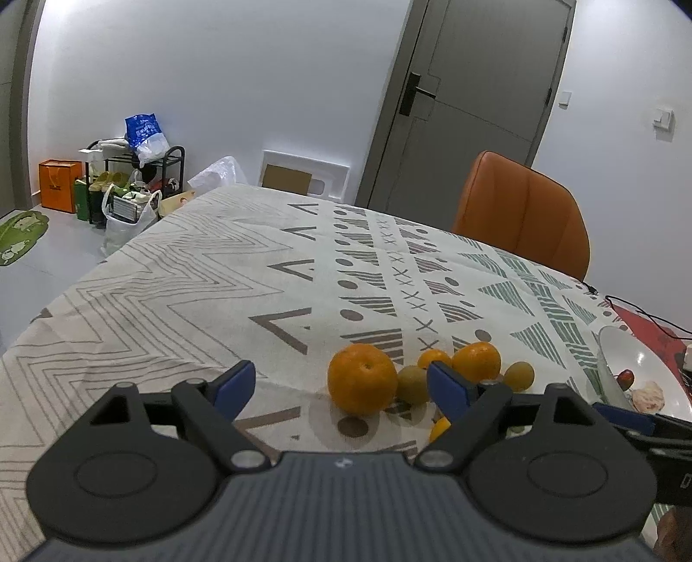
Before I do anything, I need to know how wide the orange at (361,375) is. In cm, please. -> My estimate is 4.0 cm.
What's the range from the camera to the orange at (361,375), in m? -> I'd estimate 0.169 m.
